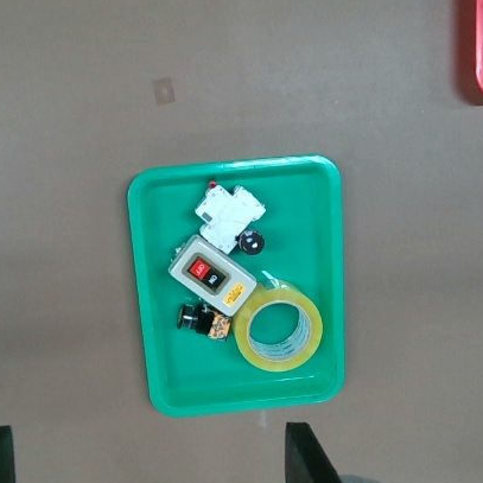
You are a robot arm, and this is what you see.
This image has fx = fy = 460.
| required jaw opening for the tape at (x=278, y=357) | 4 inches |
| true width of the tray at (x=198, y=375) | 10 inches |
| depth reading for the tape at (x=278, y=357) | 24 inches |
